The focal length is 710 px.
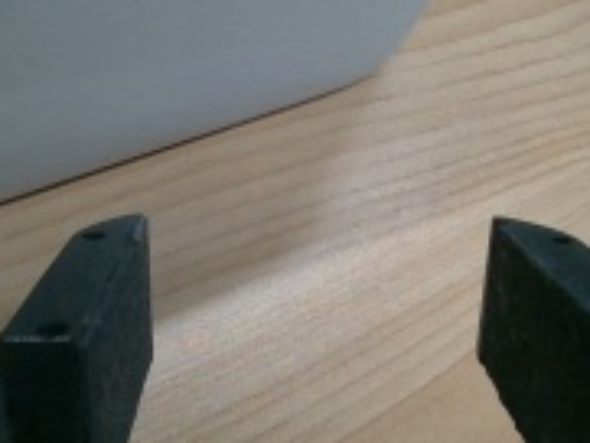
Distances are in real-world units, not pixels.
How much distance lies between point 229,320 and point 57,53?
0.225 ft

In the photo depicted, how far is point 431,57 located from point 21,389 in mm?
184

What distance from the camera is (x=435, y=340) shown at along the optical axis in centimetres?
17.0

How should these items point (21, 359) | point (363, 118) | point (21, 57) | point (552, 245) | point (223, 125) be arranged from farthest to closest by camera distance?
point (363, 118) → point (223, 125) → point (21, 57) → point (552, 245) → point (21, 359)

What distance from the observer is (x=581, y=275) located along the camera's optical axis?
0.084 meters

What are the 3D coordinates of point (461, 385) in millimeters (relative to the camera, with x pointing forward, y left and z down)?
(166, -38, 38)

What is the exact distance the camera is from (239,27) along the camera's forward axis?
0.473 feet

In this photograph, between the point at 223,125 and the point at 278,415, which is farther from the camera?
the point at 223,125

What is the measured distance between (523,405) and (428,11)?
17.4cm

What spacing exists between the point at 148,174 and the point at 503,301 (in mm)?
100

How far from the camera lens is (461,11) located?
0.797 feet

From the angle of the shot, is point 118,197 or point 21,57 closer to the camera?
point 21,57

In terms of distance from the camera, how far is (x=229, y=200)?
0.174 meters

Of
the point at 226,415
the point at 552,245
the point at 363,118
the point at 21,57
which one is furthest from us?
the point at 363,118

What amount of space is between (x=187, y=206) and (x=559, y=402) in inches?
4.18

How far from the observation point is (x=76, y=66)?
0.410 ft

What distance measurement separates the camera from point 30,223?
0.154 metres

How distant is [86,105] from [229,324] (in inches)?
2.21

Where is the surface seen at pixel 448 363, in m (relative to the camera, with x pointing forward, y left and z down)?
(0.168, -0.036, 0.033)

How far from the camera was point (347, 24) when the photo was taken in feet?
0.553

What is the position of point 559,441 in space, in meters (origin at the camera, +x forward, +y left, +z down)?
(0.083, -0.030, 0.025)

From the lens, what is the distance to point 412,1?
179mm

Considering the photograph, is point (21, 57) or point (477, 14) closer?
point (21, 57)
